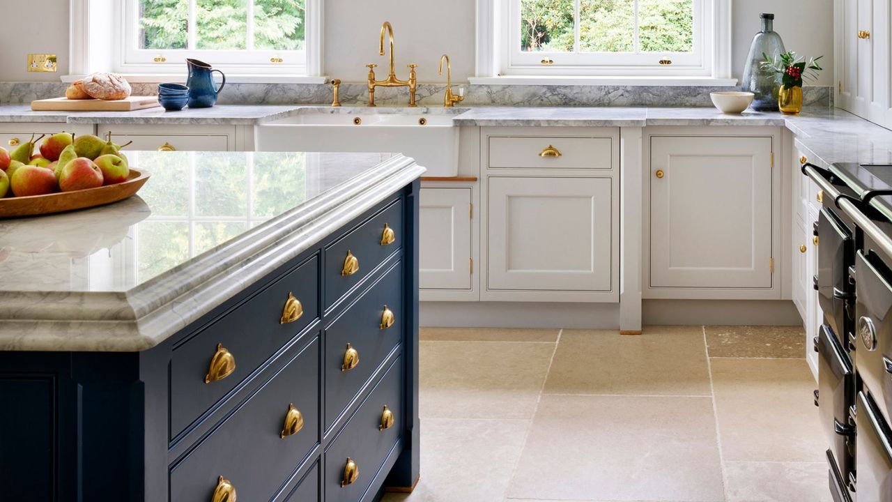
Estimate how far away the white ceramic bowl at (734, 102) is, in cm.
414.8
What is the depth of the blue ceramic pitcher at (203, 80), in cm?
448.0
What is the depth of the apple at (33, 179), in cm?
164.0
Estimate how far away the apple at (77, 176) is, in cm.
169.5
